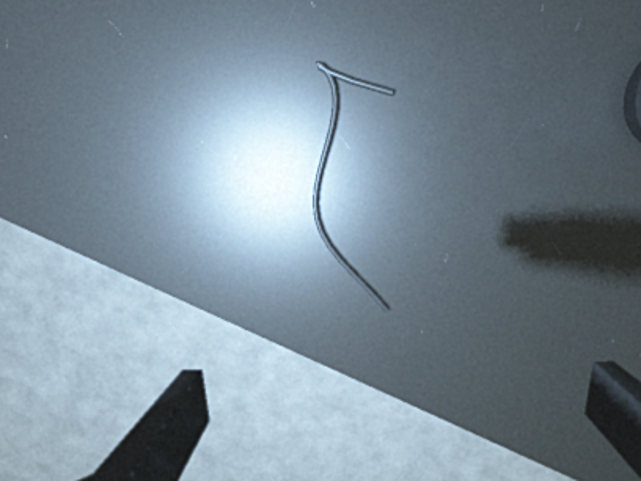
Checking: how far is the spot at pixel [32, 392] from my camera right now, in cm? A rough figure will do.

129

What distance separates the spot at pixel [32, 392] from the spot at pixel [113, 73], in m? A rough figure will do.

1.29

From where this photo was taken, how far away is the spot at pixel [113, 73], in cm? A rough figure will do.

39

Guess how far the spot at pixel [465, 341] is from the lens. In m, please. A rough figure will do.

0.39

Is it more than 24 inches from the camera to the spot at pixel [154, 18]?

No.

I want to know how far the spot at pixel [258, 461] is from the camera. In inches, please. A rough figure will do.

49

